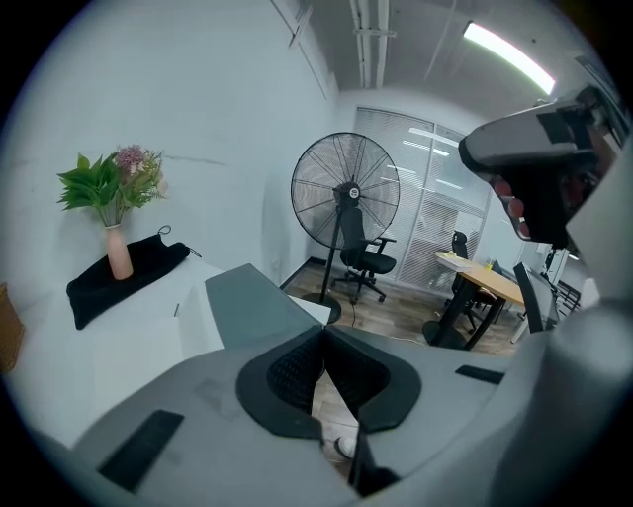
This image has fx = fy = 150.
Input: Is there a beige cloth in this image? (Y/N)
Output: N.
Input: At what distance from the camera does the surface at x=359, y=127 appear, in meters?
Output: Roughly 1.59 meters.
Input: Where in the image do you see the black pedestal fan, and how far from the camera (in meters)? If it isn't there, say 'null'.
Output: x=344, y=193, 0.94 meters
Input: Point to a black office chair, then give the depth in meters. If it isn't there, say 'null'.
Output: x=366, y=260, 1.43 meters
